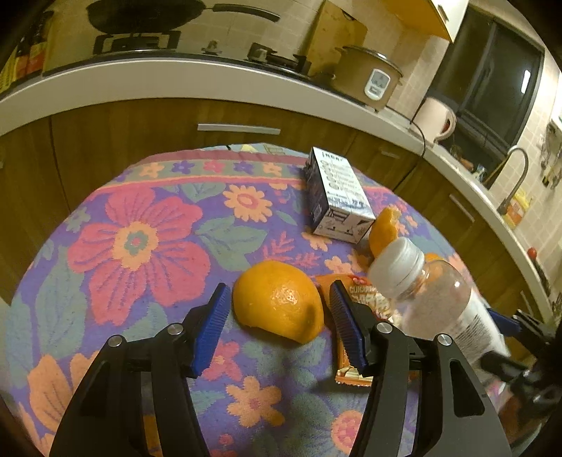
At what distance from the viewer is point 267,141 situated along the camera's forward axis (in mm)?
352

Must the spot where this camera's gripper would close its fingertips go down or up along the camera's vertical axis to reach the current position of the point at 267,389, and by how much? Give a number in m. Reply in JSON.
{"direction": "down", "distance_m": 0.059}

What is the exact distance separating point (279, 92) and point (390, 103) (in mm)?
1120

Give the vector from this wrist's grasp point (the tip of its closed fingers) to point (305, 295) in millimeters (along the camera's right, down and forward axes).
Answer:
(16, 5, 3)

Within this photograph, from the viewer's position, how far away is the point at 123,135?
0.212 meters

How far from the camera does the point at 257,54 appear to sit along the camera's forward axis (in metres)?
0.321

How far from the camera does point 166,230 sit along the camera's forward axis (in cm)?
16.0

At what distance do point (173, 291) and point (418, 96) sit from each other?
1552 mm

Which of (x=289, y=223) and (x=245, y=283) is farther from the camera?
(x=289, y=223)

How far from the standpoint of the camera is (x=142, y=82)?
171 mm

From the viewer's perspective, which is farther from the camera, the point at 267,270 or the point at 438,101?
the point at 438,101

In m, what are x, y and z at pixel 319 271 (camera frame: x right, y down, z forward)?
(0.033, 0.033, 0.183)

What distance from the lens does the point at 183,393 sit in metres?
0.045

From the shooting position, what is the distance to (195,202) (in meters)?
0.192

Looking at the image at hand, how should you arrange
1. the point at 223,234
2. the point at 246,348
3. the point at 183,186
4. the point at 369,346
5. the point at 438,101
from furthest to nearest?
the point at 438,101 > the point at 183,186 > the point at 223,234 > the point at 246,348 > the point at 369,346

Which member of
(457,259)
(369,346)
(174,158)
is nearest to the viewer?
(369,346)

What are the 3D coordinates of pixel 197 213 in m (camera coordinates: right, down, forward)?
(-0.075, -0.017, 0.183)

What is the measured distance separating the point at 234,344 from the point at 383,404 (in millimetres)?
100

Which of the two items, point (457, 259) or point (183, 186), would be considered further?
point (457, 259)

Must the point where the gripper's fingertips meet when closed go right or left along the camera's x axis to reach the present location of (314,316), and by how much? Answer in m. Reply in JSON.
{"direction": "right", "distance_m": 0.022}

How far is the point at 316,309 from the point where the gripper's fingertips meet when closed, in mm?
28

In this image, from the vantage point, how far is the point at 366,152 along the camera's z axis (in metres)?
0.529

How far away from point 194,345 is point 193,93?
0.927 feet

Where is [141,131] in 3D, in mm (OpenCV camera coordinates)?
(-189, -138, 224)

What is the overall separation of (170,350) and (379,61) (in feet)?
3.002

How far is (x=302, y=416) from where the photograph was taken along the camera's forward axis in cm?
9.7

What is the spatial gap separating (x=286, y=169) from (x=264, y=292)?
0.203 metres
